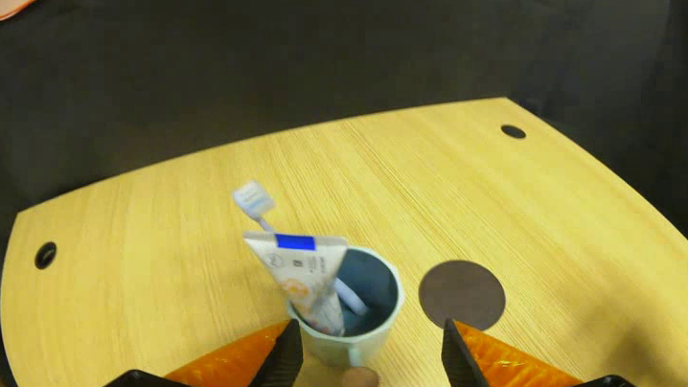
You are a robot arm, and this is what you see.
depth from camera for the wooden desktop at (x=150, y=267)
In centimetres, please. That's 34.7 cm.
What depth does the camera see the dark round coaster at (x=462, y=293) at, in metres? 0.305 m from the camera.
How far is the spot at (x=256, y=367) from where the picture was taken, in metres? Looks like 0.093 m.
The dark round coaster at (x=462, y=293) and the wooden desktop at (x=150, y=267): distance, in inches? About 15.7 in apart.
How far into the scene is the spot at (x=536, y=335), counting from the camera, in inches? It's about 10.0 in away.
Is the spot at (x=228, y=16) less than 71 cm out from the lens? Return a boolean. true
